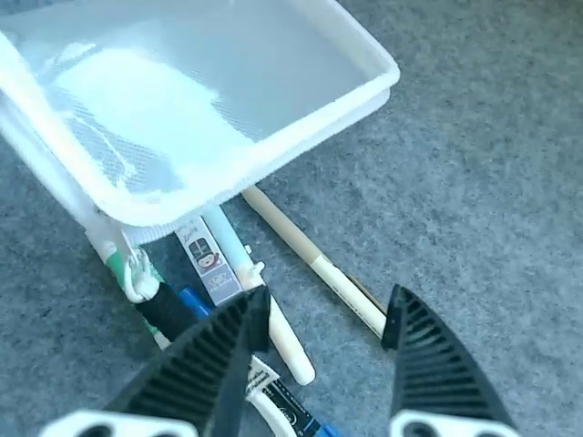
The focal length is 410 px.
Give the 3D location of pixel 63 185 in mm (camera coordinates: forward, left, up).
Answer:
(147, 85, 12)

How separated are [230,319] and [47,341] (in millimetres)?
154

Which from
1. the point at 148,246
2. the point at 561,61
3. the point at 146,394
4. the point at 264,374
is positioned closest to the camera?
the point at 146,394

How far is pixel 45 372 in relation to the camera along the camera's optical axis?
20.5 centimetres

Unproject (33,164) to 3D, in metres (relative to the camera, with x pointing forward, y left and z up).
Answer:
(0.147, 0.096, 0.020)

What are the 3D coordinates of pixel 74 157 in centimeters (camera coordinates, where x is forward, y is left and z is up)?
(13.7, 7.6, 2.0)

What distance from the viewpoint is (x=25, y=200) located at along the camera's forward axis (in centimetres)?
23.0

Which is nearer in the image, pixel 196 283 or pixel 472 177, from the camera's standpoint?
pixel 196 283

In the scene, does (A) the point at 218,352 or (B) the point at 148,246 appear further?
(B) the point at 148,246

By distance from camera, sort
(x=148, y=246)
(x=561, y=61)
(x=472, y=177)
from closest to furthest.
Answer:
(x=148, y=246) → (x=472, y=177) → (x=561, y=61)

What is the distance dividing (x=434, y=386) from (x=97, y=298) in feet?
0.624

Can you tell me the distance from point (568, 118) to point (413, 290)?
0.172m

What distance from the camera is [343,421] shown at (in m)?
0.211

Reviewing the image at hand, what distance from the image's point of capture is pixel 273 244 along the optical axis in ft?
0.774

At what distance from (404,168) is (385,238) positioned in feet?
0.159

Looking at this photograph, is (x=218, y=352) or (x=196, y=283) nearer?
(x=218, y=352)

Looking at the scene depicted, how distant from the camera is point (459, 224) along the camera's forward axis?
0.823 ft

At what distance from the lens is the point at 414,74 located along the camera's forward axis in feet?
0.933

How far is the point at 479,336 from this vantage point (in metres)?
0.230

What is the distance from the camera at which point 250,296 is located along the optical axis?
0.118 metres

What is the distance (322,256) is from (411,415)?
0.505 feet

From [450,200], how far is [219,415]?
0.690ft

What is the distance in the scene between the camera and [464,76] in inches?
11.33
